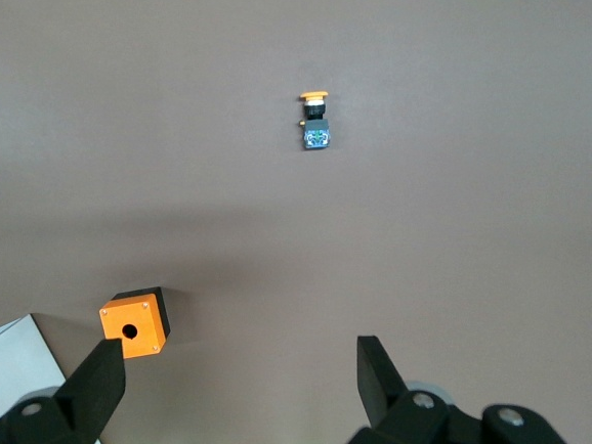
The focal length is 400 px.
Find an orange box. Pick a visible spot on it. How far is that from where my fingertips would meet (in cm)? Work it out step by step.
Where the fingertips would meet: pixel (240, 344), depth ≈ 16.4 cm
Orange box: pixel (135, 318), depth ≈ 54.7 cm
Ahead = object depth - fingertip depth = 54.7 - 16.4 = 38.3 cm
Right of the fingertips ≈ -17.0 cm
Down from the fingertips ≈ 10.5 cm
Straight-line distance = √(ahead² + right² + down²) = √(38.3² + (-17.0)² + 10.5²) = 43.2 cm
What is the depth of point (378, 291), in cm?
60.2
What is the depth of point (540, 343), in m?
0.61
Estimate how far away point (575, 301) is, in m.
0.60
